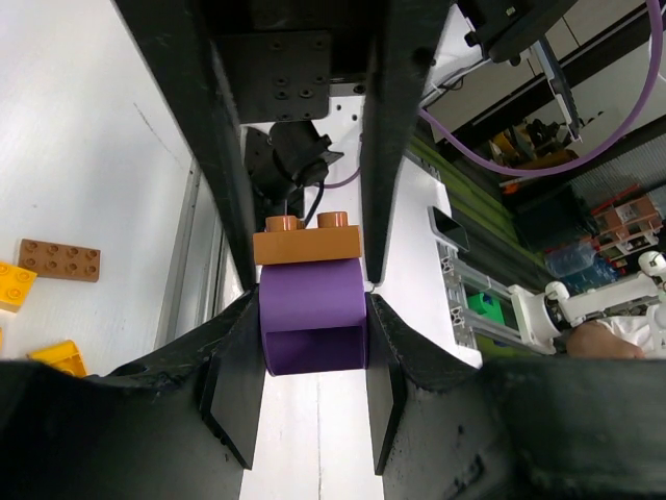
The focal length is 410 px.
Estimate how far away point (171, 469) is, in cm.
6.5
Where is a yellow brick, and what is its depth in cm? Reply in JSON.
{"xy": [17, 280], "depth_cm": 33.3}
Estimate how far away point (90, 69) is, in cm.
48.4
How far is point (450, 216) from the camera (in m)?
1.02
